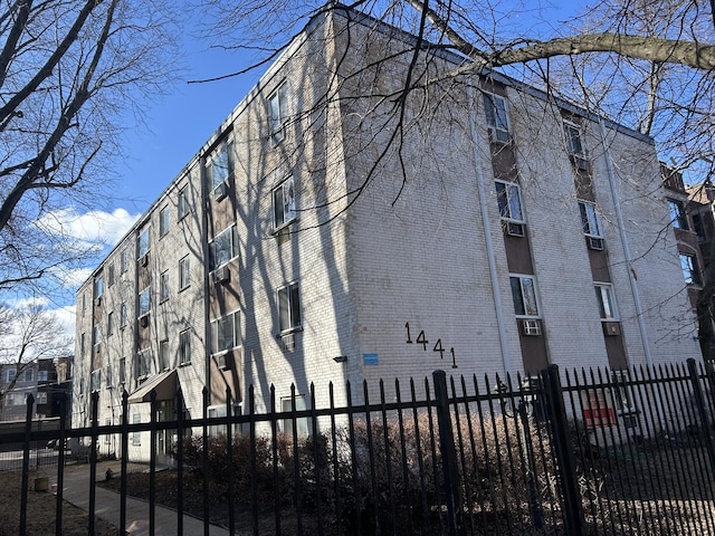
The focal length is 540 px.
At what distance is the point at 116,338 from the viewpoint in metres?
30.6

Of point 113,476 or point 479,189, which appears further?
point 113,476

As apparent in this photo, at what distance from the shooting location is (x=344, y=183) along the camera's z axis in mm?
12586

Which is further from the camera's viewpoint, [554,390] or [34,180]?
[34,180]

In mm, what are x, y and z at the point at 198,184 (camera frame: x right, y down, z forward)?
(-6202, -3243, 21062)

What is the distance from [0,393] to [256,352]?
3748cm

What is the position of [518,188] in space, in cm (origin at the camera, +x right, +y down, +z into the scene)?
(486, -240, 1627)

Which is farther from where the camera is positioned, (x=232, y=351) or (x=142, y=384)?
(x=142, y=384)

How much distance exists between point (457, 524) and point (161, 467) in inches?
741

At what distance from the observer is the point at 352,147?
332 inches

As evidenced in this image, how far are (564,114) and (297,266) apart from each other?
765 cm

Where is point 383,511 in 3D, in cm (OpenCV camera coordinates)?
(32, 294, 651)

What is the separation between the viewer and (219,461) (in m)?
12.2

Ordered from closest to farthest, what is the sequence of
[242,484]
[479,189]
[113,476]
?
[242,484] → [479,189] → [113,476]

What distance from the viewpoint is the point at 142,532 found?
8836 mm

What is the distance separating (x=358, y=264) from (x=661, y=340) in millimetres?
12403

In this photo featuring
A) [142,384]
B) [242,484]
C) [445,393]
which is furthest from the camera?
[142,384]

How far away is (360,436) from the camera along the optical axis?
7910mm

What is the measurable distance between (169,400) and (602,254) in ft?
56.1

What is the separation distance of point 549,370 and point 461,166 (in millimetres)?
11189

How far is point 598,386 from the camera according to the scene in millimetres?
5254

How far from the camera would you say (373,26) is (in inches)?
242

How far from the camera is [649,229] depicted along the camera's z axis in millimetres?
20828
